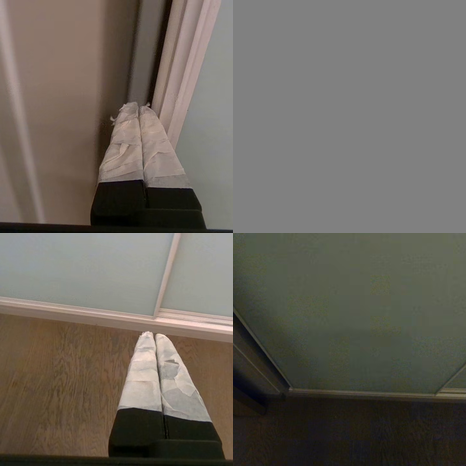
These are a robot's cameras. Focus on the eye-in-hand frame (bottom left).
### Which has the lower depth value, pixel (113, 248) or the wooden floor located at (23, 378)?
pixel (113, 248)

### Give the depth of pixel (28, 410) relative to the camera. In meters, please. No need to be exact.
0.67 meters

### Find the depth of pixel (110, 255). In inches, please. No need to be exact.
21 inches

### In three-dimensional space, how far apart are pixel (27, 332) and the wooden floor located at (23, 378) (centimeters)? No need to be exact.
17 centimeters

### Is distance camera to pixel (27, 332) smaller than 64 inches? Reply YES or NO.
YES

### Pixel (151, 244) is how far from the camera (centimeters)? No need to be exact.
50 centimeters

